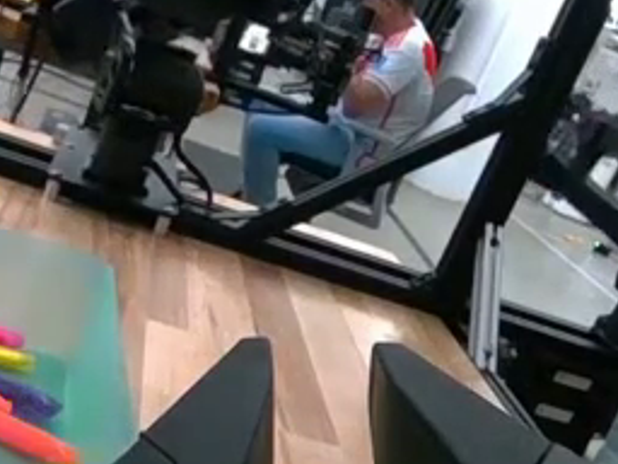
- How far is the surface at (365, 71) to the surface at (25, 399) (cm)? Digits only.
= 235.5
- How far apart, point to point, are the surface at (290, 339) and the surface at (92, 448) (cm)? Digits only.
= 22.7
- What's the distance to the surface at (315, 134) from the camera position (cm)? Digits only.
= 264.4
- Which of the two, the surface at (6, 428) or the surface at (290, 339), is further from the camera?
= surface at (290, 339)
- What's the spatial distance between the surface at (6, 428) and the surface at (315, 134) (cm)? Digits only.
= 233.9
